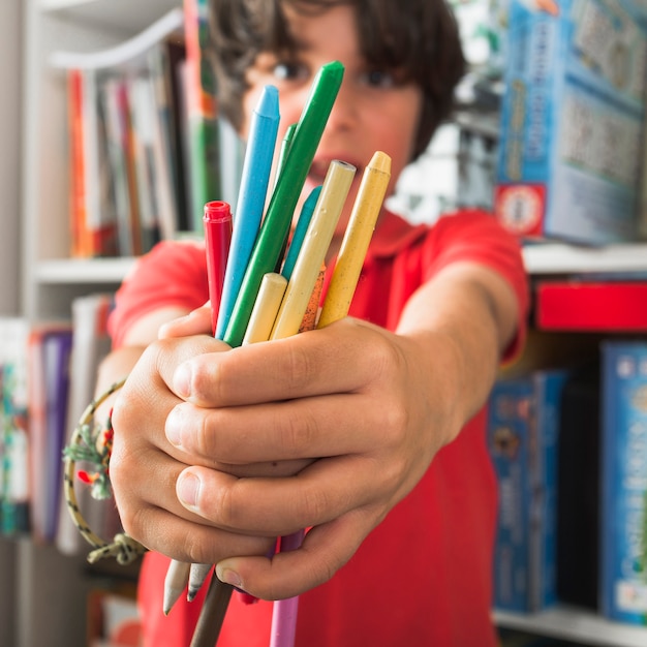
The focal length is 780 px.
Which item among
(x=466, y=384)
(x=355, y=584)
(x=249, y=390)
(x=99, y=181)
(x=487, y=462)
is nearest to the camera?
(x=249, y=390)

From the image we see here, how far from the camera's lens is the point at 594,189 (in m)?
0.65

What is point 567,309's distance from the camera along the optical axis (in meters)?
0.63

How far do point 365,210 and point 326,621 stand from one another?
319 mm

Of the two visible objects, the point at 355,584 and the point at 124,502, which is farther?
the point at 355,584

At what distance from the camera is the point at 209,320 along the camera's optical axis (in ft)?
0.78

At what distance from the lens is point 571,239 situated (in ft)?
2.01

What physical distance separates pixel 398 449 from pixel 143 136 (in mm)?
730

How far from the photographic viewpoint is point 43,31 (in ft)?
3.07

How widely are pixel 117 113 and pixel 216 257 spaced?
74 centimetres

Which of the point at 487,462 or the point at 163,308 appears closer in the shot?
the point at 163,308

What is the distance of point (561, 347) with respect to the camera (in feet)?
2.54

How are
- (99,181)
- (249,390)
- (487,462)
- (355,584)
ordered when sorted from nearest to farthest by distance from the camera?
(249,390) < (355,584) < (487,462) < (99,181)

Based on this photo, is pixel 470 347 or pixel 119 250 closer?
pixel 470 347

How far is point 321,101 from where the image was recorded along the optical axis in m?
0.20

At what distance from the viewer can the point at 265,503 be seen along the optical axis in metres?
0.22

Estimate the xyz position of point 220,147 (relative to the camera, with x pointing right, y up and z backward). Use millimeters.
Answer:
(-107, 184, -810)

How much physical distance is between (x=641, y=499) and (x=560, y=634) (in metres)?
0.14

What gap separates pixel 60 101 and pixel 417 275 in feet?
1.96

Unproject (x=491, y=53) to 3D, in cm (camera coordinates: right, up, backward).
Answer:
(17, 27, -78)

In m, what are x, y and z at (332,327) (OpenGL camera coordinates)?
(0.00, 0.00, -0.23)

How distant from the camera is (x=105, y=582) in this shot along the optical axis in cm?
100

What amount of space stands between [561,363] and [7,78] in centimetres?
75
